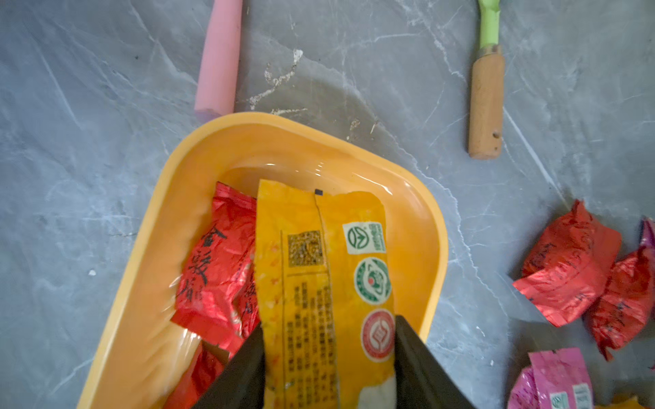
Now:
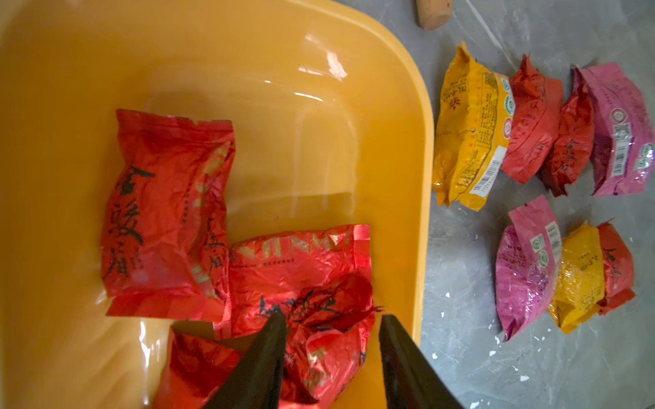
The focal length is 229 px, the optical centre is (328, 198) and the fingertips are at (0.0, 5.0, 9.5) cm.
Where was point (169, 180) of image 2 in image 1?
[234, 244]
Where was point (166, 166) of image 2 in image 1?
[236, 232]
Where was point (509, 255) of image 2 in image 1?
[524, 400]
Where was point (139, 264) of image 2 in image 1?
[199, 297]
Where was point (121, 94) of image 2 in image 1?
[223, 172]
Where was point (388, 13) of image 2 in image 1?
[441, 138]
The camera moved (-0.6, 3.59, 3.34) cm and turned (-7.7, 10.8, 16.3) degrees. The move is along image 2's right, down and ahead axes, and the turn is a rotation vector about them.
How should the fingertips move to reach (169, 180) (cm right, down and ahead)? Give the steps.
Same point in image 1: (234, 244)
Lens distortion: small
With the camera's turn undone = (234, 244) rotated by (7.7, -10.8, -16.3) degrees = (197, 248)
Shift in y = 248 - 180 = 68 px
Pixels from centre = 248 - 198 = 50 px
Depth = (focal length × move down - pixels from centre × move ahead) / shift = (229 × 3.59 - 50 × 3.34) / 68 = (822.11 - 167) / 68 = 655.11 / 68 = 9.6 cm
Right of the camera = (x - centre x) × depth / focal length = (169 - 328) × 9.6 / 229 = -6.7 cm
Down from the camera = (y - centre y) × depth / focal length = (180 - 198) × 9.6 / 229 = -0.8 cm
Offset = (right, down, depth) - fingertips = (-6.7, -0.8, 9.6) - (0.0, 5.0, 9.5) = (-6.7, -5.8, 0.1) cm
Between the fingers? no
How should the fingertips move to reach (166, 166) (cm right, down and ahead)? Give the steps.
Same point in image 1: (236, 232)
Lens distortion: small
With the camera's turn undone = (236, 232) rotated by (7.7, -10.8, -16.3) degrees = (195, 236)
Shift in y = 236 - 166 = 70 px
Pixels from centre = 236 - 198 = 38 px
Depth = (focal length × move down - pixels from centre × move ahead) / shift = (229 × 3.59 - 38 × 3.34) / 70 = (822.11 - 126.92) / 70 = 695.19 / 70 = 9.9 cm
Right of the camera = (x - centre x) × depth / focal length = (166 - 328) × 9.9 / 229 = -7.0 cm
Down from the camera = (y - centre y) × depth / focal length = (166 - 198) × 9.9 / 229 = -1.4 cm
Offset = (right, down, depth) - fingertips = (-7.0, -1.4, 9.9) - (0.0, 5.0, 9.5) = (-7.0, -6.4, 0.4) cm
Between the fingers? no
